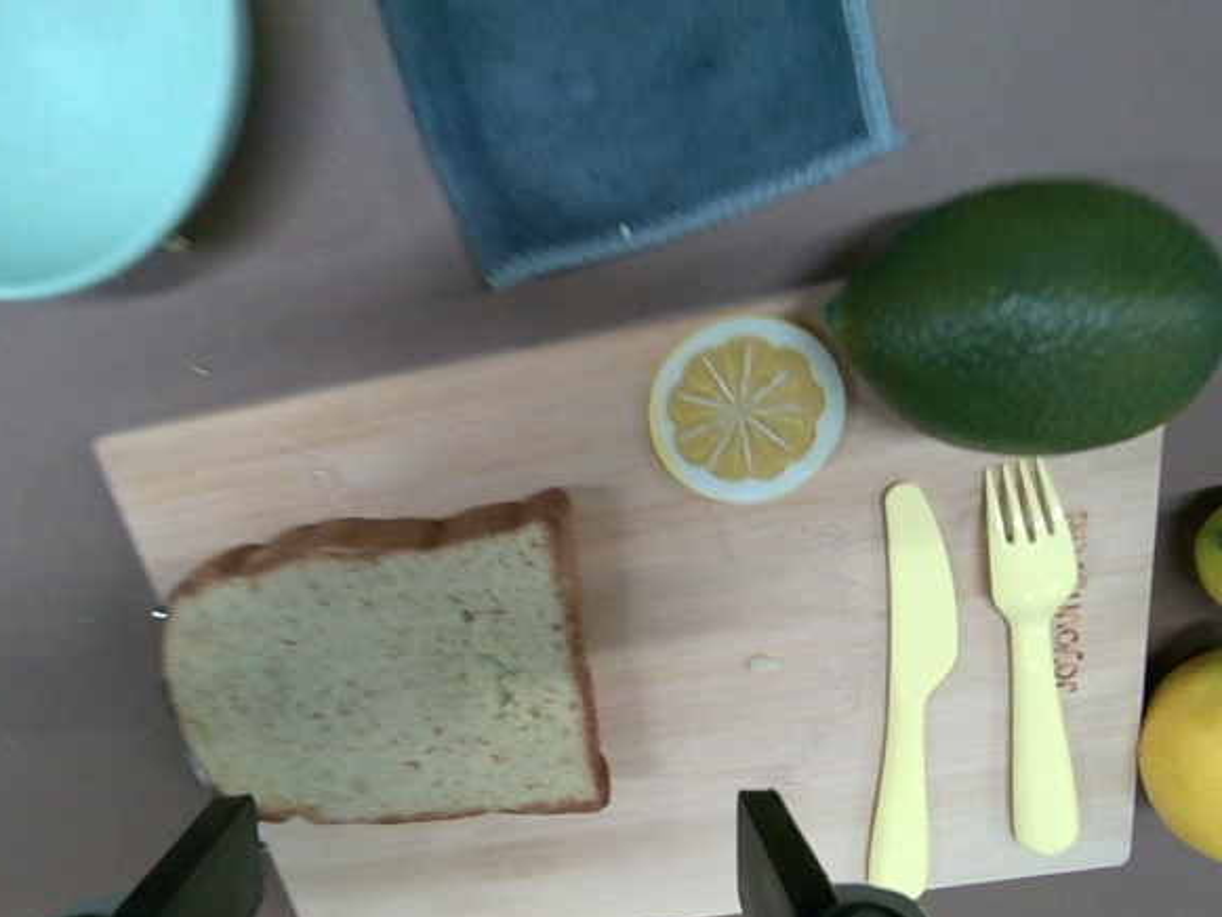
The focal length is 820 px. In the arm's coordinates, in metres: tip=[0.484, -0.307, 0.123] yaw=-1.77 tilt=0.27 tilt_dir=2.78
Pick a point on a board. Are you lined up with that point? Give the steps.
Board: at (718, 634)
Going straight down, the gripper lands at: (529, 583)
Error right in the picture ≈ 0.063 m
Error up in the picture ≈ -0.027 m
Picture right, in the arm's axes = (cos(yaw), sin(yaw)) = (cos(-1.77), sin(-1.77)) = (-0.198, -0.980)
Picture up, in the arm's axes = (-sin(yaw), cos(yaw)) = (0.980, -0.198)
Move = error right × picture right + error up × picture up = 0.063 × (-0.198, -0.980) + (-0.027) × (0.980, -0.198) = (-0.039, -0.056) m
Target = tip + move = (0.484, -0.307) + (-0.039, -0.056) = (0.445, -0.363) m
Length of the move = √((-0.039)² + (-0.056)²) = 0.068 m
Lined up (within 0.02 m)? 0.068 ≥ 0.02, so no
